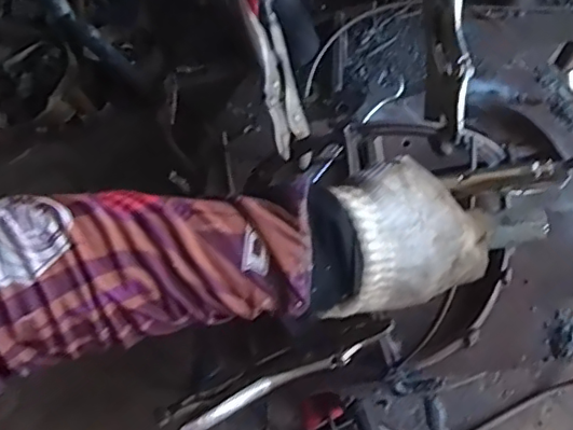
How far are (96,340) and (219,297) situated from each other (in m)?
0.066

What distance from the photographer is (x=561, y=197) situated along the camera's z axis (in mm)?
527

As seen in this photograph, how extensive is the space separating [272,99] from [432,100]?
13.7cm

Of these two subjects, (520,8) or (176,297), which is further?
(520,8)

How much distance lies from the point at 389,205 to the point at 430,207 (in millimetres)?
28

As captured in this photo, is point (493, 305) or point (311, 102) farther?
point (311, 102)

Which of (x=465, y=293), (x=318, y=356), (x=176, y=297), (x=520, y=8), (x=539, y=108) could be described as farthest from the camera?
(x=520, y=8)

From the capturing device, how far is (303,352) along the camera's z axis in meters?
0.455

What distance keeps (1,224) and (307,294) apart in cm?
15.8

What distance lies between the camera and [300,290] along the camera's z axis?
0.333 metres

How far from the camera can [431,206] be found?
0.366m

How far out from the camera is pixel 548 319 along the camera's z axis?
0.491 m

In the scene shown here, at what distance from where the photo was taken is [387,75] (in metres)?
0.656

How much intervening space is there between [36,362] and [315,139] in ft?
0.866

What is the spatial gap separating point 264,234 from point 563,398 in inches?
42.98

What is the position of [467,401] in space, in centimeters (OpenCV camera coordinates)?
(38.7, 39.3, 125.6)

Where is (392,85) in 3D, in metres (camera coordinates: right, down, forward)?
(0.116, -0.140, 0.638)

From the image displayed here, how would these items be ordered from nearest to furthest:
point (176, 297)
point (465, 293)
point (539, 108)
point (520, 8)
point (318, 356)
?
point (176, 297) → point (318, 356) → point (465, 293) → point (539, 108) → point (520, 8)

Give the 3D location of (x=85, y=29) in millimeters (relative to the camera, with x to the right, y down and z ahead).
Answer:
(-442, -424, 1447)

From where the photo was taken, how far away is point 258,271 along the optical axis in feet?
1.103

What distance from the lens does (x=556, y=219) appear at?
519 mm

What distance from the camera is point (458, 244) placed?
37.0cm

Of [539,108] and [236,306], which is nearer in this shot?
[236,306]
